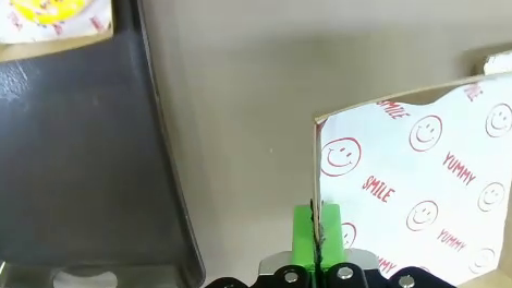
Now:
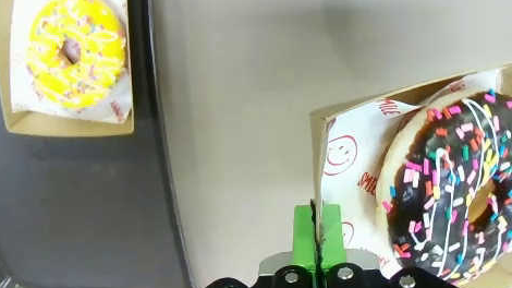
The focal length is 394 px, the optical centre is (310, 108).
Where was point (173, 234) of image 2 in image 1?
[165, 169]
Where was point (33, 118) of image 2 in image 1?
[11, 49]
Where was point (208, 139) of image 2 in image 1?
[196, 48]
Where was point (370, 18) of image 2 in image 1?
out of view
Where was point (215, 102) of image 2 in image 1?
[201, 5]
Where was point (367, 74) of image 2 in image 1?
out of view
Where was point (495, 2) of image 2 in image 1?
out of view
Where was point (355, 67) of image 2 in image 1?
out of view
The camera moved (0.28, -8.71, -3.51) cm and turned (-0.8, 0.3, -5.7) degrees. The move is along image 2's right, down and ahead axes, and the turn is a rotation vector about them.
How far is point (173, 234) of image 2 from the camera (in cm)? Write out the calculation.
Match in image 1: (165, 169)
Lens distortion: too large to triangulate
Depth: about 35.6 cm
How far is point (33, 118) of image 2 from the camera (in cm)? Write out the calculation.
Match in image 1: (11, 49)
Lens distortion: too large to triangulate
Depth: about 29.4 cm
